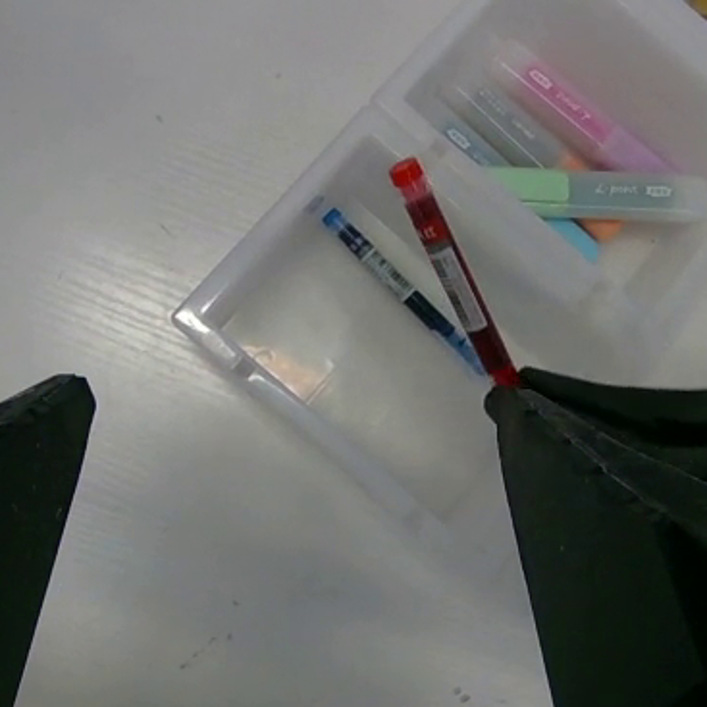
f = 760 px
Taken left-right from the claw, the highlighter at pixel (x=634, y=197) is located 0.155 meters right.
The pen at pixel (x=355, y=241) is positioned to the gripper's right.
